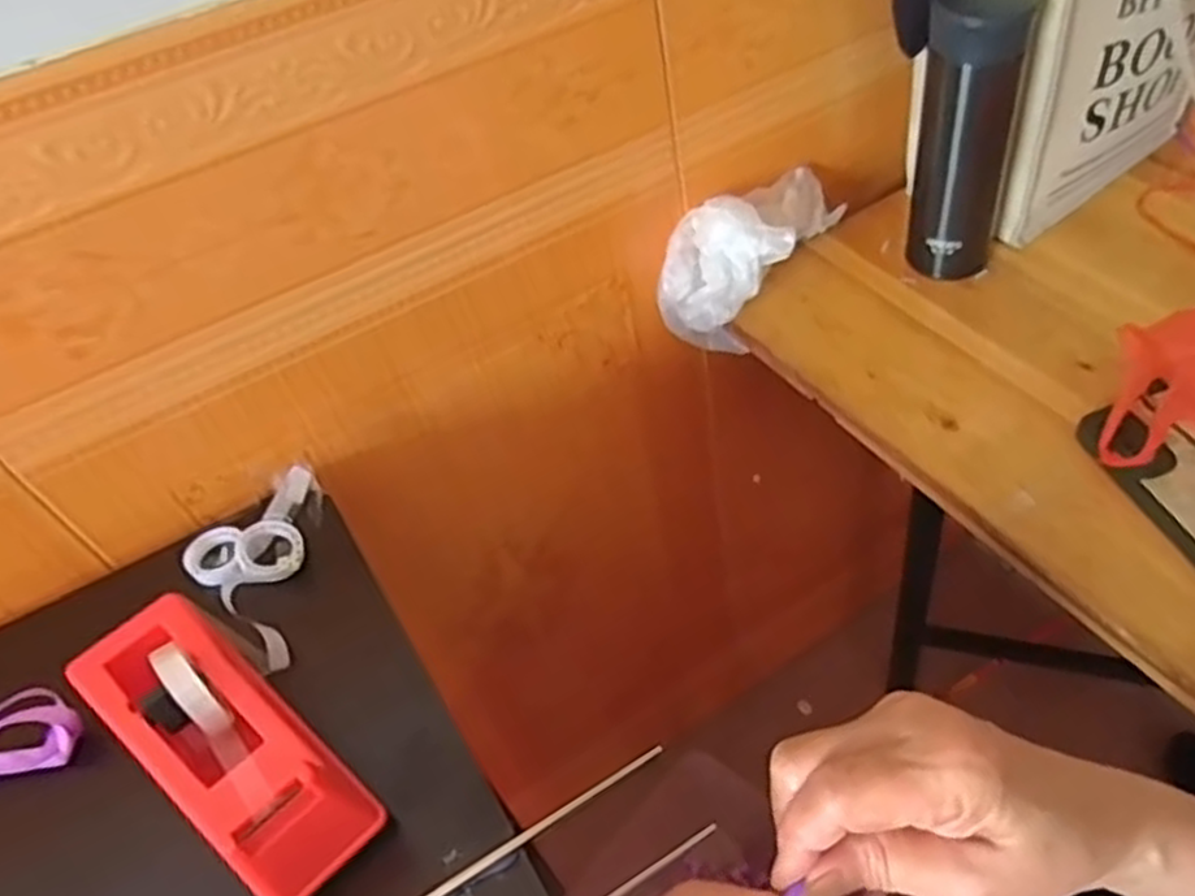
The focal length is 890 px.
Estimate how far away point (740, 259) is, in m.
0.65
